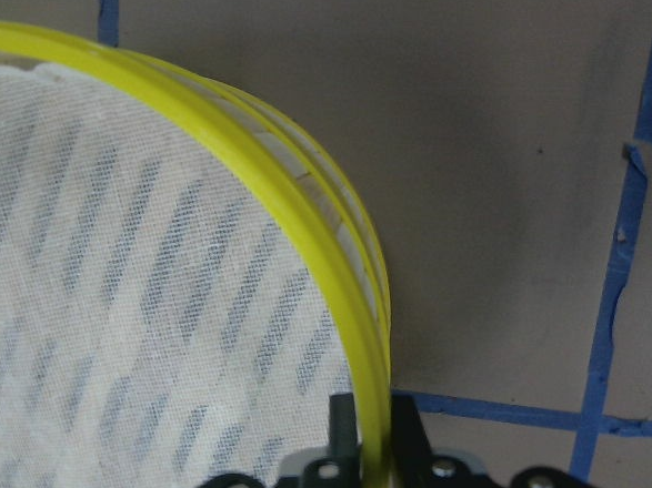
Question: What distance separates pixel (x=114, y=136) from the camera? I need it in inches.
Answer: approx. 7.1 in

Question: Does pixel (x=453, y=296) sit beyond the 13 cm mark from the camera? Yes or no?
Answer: yes

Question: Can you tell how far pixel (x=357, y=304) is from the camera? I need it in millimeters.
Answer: approx. 129 mm

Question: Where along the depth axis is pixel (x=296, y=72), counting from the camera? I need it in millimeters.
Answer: approx. 228 mm

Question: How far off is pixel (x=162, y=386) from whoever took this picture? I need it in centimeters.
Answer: approx. 20.0 cm

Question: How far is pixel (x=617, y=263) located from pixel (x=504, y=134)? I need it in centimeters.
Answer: approx. 7.6 cm

